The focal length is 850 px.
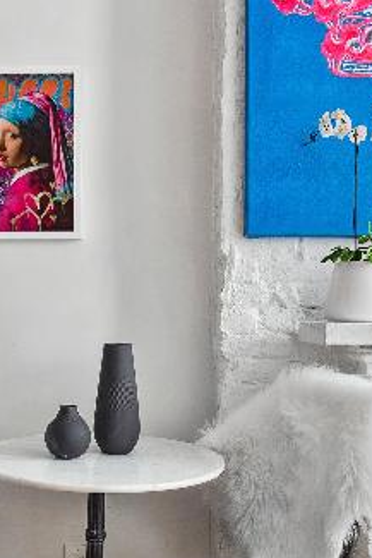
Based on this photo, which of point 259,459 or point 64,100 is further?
point 64,100

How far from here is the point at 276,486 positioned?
83.1 inches

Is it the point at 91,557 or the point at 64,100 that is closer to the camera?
the point at 91,557

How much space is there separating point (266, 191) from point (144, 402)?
73 cm

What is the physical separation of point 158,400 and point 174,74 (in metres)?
0.99

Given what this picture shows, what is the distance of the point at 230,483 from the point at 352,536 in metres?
0.40

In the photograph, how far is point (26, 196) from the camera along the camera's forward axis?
256 cm

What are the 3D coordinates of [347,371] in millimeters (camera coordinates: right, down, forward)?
(435, 254, 2325)

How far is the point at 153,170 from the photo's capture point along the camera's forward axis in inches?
103

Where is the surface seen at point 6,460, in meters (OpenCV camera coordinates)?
(-0.44, 0.44, 2.01)

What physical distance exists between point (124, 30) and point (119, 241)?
0.63 m

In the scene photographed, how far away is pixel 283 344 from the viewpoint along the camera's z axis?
99.2 inches

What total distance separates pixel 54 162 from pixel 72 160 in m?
0.06

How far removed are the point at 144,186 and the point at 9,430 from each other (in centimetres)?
85

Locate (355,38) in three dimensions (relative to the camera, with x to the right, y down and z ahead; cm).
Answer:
(48, -68, 254)

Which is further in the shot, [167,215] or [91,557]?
[167,215]

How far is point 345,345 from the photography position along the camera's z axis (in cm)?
226

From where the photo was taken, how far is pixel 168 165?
8.61ft

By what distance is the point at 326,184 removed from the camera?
2514mm

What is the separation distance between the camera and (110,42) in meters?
2.62

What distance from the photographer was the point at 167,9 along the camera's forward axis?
2.64m
